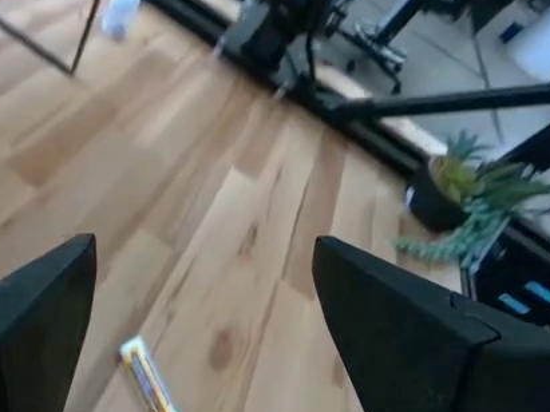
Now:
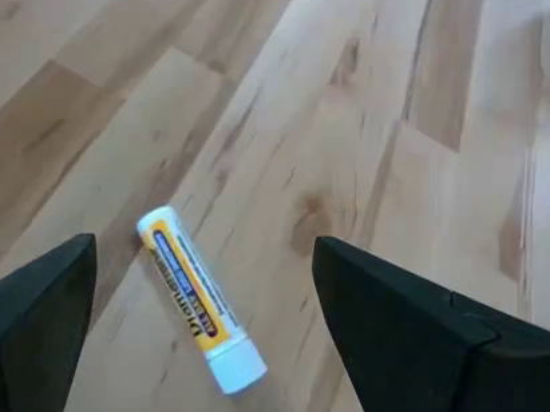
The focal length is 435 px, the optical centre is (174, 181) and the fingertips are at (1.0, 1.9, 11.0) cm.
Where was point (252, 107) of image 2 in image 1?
[189, 270]
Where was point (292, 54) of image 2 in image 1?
[215, 233]
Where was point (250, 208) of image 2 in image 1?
[186, 337]
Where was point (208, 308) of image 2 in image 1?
[160, 400]
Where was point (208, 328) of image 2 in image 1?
out of view
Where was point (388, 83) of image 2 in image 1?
[274, 253]
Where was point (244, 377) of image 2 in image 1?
out of view
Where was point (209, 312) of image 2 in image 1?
[161, 403]
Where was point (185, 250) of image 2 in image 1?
[148, 365]
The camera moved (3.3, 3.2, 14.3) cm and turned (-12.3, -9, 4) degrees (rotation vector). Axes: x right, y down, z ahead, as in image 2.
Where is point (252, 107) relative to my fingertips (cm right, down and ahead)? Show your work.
Match in image 1: (189, 270)
Lens distortion: small
With the camera's turn undone = (189, 270) rotated by (12.3, 9, -4) degrees = (261, 172)
Shift in y = 172 - 107 = 65 px
Pixels from centre = 172 - 181 = -9 px
Depth = (focal length * move down - pixels from centre * move ahead) / shift = (435 * 3.2 - (-9) * 14.3) / 65 = (1392 - (-128.7)) / 65 = 1520.7 / 65 = 23.4 cm
Right of the camera = (x - centre x) * depth / focal length = (252 - 174) * 23.4 / 435 = 4.2 cm
Down from the camera = (y - centre y) * depth / focal length = (107 - 181) * 23.4 / 435 = -4.0 cm
From the fingertips = (right, down, depth) - fingertips = (4.2, -4.0, 23.4) - (1.0, 1.9, 11.0) = (3.2, -5.9, 12.4) cm
If I closed now, would that point be between the fingertips? no
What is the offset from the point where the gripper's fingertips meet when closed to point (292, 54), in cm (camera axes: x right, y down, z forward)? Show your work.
Match in image 1: (215, 233)
Lens distortion: small
With the camera's turn undone = (215, 233) rotated by (12.3, 9, -4) degrees = (286, 134)
Shift in y = 134 - 54 = 80 px
Pixels from centre = 134 - 181 = -47 px
Depth = (focal length * move down - pixels from centre * move ahead) / shift = (435 * 3.2 - (-47) * 14.3) / 80 = (1392 - (-672.1)) / 80 = 2064.1 / 80 = 25.8 cm
Right of the camera = (x - centre x) * depth / focal length = (292 - 174) * 25.8 / 435 = 7.0 cm
Down from the camera = (y - centre y) * depth / focal length = (54 - 181) * 25.8 / 435 = -7.5 cm
From the fingertips = (right, down, depth) - fingertips = (7.0, -7.5, 25.8) - (1.0, 1.9, 11.0) = (6.0, -9.4, 14.8) cm
If I closed now, would that point be between the fingertips? no
